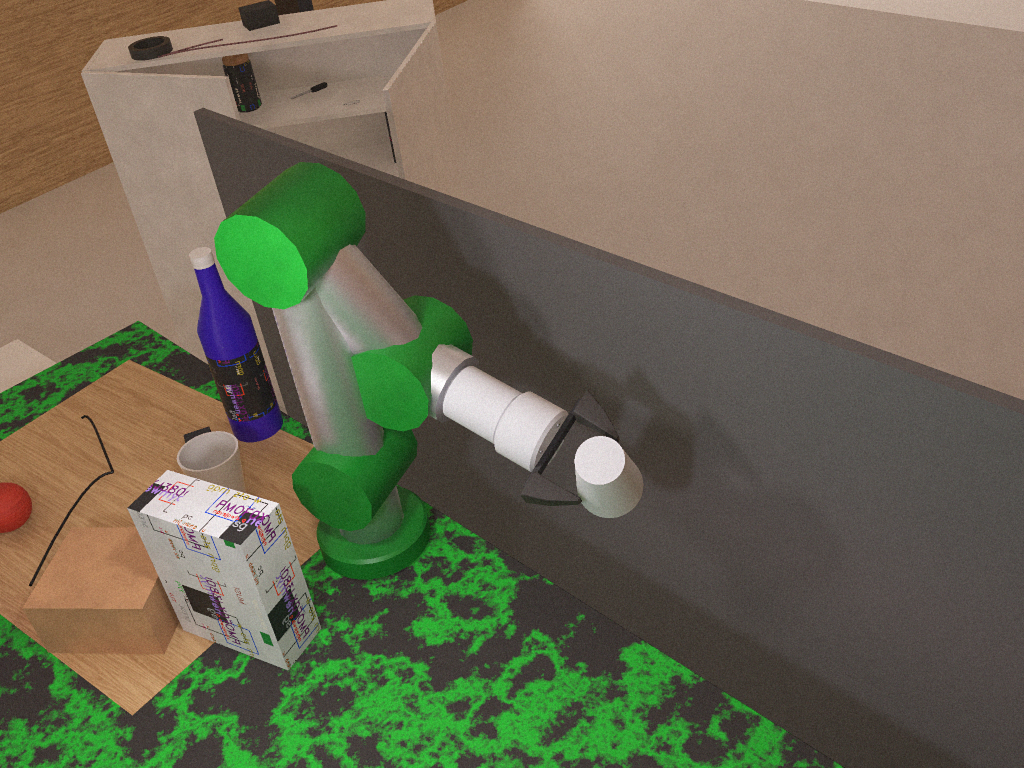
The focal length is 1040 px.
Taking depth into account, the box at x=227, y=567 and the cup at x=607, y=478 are 0.4 m apart.
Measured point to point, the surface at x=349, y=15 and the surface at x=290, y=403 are 1.1 m apart.
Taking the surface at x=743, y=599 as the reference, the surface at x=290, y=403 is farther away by 0.8 m.
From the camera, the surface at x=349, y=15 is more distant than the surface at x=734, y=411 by 1.4 m.
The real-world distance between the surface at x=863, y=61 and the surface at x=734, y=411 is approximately 3.9 m.
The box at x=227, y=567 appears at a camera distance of 1.1 m.
